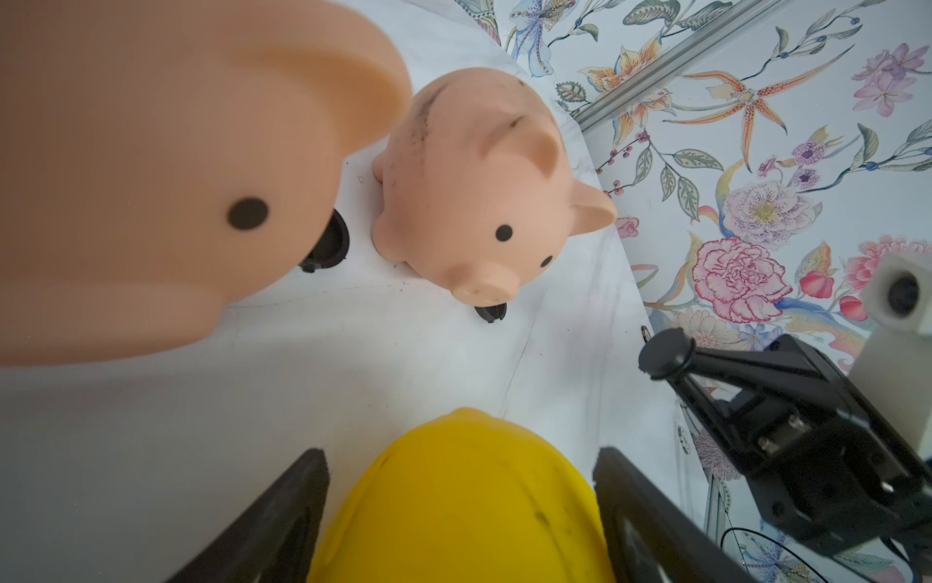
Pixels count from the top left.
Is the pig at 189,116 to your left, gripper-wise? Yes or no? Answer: Yes.
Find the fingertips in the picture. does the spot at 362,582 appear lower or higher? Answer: Lower.
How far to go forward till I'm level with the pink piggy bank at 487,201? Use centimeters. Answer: 7.4
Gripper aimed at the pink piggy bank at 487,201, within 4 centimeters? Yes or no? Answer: No.
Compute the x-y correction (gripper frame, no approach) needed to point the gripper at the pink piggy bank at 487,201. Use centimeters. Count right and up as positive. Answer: 1.0, 5.5
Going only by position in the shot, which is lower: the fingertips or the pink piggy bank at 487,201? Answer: The fingertips.
